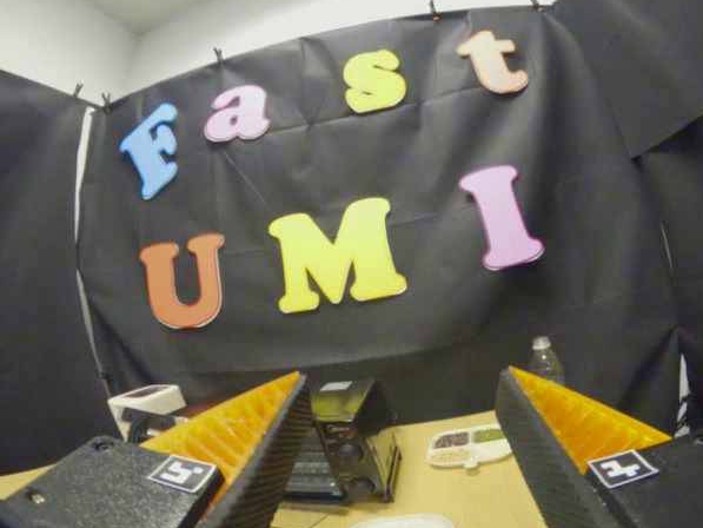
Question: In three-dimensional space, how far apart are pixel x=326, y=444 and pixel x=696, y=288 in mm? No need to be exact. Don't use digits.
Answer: nine hundred thirty-seven millimetres

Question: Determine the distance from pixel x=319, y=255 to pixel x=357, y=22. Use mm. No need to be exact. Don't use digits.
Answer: one thousand forty-seven millimetres

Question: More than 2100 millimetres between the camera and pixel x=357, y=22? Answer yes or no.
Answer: no

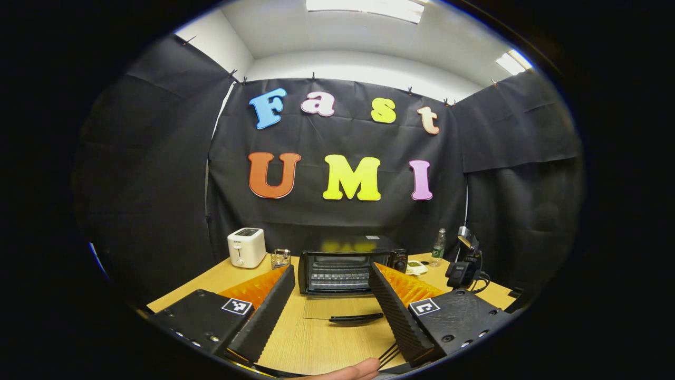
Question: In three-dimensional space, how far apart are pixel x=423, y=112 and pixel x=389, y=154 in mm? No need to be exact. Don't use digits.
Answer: five hundred thirty-five millimetres

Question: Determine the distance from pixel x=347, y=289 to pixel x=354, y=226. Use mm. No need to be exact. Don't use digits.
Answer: five hundred fifteen millimetres

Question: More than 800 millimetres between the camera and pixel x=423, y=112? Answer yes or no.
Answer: yes

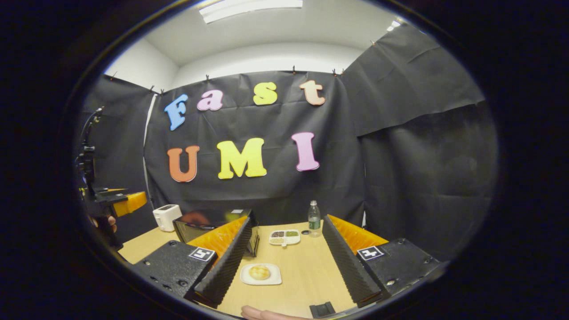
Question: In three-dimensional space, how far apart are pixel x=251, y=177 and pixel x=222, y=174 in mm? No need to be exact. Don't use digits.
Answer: two hundred twenty millimetres

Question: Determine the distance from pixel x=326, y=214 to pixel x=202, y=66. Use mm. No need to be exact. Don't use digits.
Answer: two thousand two hundred eighty-nine millimetres

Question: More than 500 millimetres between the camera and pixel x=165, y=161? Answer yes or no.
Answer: yes

